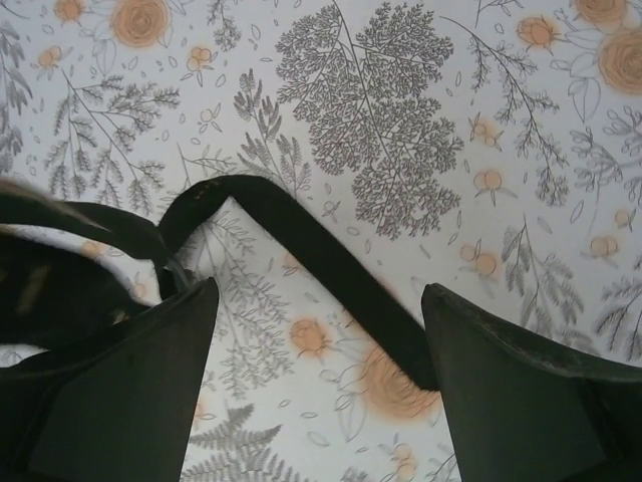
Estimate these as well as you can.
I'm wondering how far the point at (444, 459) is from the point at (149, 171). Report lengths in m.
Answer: About 0.240 meters.
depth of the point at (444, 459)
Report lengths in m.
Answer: About 0.208 meters.
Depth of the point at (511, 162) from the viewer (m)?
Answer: About 0.222 meters.
